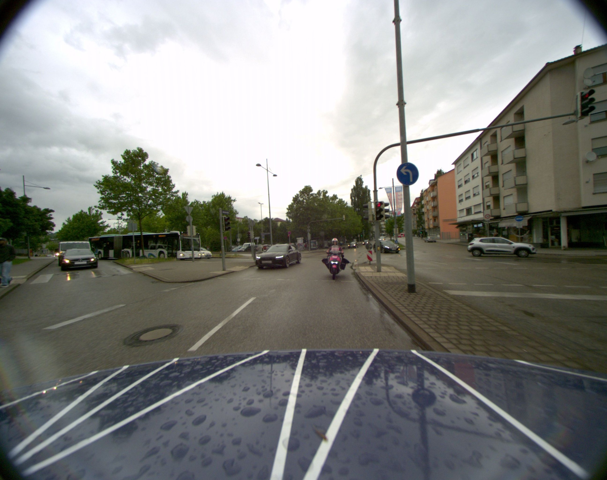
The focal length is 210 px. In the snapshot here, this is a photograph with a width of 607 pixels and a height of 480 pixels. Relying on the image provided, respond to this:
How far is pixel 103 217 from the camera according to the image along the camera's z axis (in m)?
44.8

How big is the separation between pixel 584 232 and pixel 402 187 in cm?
2876

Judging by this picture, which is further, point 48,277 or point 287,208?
point 287,208

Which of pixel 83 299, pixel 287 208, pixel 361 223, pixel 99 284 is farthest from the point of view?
pixel 361 223

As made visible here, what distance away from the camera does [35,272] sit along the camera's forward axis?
13.9 meters

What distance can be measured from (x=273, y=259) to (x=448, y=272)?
893 centimetres

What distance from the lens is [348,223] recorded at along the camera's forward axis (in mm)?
58022

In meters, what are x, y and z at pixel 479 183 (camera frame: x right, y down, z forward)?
(27.79, -9.36, 33.78)

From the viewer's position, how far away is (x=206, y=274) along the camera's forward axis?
1111cm

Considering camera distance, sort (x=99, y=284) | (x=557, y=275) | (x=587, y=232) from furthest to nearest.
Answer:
(x=587, y=232) → (x=99, y=284) → (x=557, y=275)

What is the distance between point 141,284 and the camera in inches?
363

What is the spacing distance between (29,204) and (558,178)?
55.7 metres

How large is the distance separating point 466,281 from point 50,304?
45.2 feet

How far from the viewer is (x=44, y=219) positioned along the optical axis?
28960mm

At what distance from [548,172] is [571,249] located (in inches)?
285

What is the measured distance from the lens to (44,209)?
97.5 ft

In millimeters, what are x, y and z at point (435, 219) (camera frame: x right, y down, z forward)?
(39214, -6706, 63747)

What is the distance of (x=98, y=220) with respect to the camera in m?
44.6

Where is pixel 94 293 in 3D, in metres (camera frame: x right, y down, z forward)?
(-7.65, 1.85, 7.76)

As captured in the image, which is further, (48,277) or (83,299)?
(48,277)

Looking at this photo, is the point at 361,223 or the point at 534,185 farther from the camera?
the point at 361,223

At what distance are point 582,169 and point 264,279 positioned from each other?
2738 centimetres

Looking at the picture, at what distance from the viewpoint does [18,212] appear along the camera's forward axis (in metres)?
23.7
